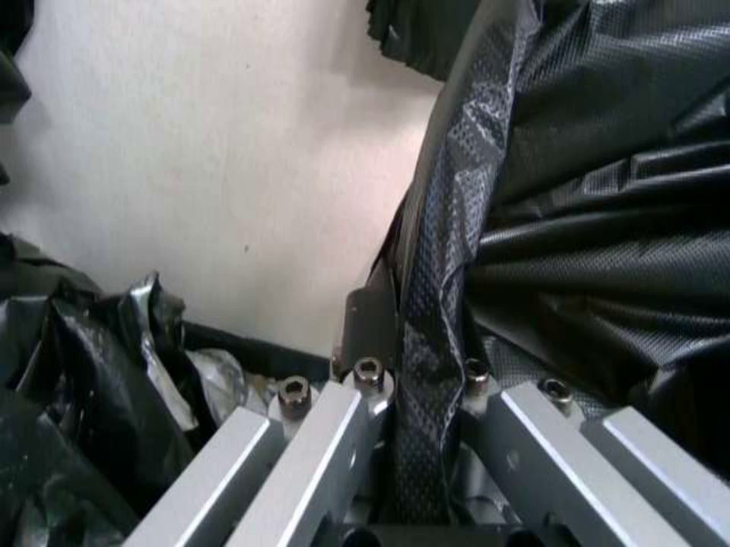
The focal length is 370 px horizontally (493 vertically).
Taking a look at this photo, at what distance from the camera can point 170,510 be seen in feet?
0.226

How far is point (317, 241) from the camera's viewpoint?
42.9 centimetres

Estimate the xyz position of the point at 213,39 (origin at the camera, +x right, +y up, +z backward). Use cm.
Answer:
(-13.2, 15.1, -31.5)

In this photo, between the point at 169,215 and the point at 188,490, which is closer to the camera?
the point at 188,490

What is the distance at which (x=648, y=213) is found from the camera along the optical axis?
0.489 feet

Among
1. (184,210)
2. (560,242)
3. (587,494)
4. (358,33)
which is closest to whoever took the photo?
(587,494)

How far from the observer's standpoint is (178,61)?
12.69 inches

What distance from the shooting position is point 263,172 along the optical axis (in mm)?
382

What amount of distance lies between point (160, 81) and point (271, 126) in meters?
0.101

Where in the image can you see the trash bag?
(448, 227)

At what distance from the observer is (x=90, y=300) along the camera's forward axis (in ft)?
1.106

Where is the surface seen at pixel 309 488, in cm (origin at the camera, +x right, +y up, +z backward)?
(-1.1, -3.0, -7.0)

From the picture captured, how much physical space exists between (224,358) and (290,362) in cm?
12.7

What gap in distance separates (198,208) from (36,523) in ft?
0.808

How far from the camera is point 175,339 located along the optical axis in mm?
363

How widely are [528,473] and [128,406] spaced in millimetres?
338

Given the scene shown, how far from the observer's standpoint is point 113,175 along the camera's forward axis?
37.7 centimetres

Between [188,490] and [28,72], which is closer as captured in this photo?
[188,490]
